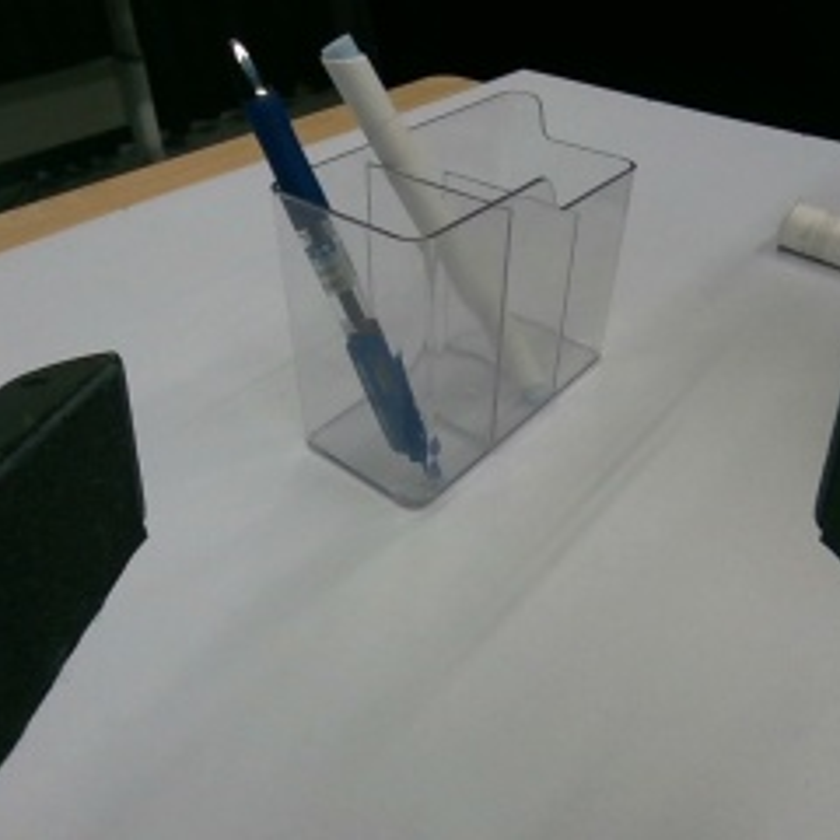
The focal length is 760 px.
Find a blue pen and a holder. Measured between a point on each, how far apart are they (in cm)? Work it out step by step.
Blue pen: at (379, 362), depth ~ 23.6 cm
Holder: at (481, 288), depth ~ 23.1 cm
Difference in the image plane ~ 3.8 cm
Depth difference = 23.6 - 23.1 = 0.5 cm
Straight-line distance = sqrt(difference in the image plane**2 + depth difference**2) = sqrt(3.8**2 + 0.5**2) = 3.8 cm
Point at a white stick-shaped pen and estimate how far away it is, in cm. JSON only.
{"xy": [358, 82], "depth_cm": 23.6}
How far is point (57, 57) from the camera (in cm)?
189.3
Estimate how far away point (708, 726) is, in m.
0.203
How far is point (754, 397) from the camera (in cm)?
31.3
